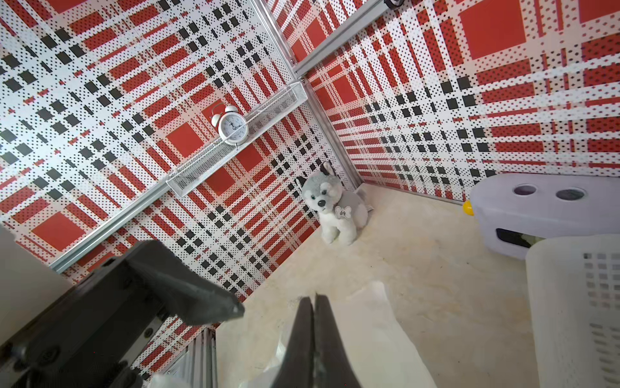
> Camera distance of the bone-shaped tag at (343, 213)?
approx. 0.626 m
> I'd like the distance from the camera to the clock at (231, 124).
approx. 0.595 m
> Any idea how wide the clock at (231, 124) is?
approx. 0.079 m
